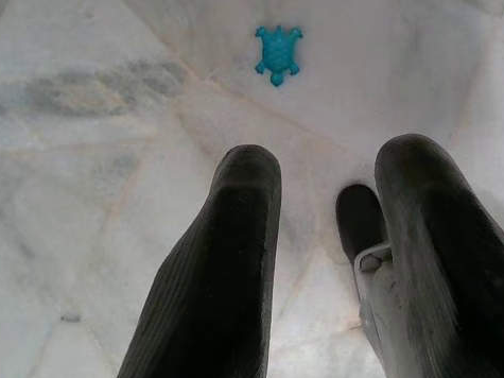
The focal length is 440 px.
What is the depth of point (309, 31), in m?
0.67
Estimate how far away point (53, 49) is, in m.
0.69
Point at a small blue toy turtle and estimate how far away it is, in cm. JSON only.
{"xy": [276, 53], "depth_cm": 65.8}
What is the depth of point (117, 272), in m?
0.67
